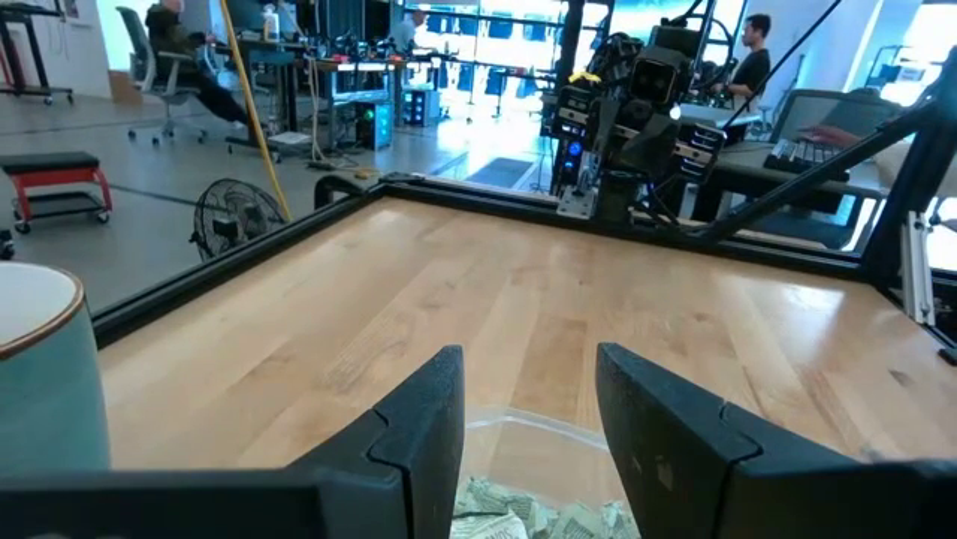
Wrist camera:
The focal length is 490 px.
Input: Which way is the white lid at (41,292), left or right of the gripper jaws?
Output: left
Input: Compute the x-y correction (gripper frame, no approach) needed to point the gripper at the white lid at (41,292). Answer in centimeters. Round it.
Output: left by 20 centimeters, then down by 2 centimeters
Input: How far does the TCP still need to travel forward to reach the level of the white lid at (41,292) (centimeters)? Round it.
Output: 9 centimeters
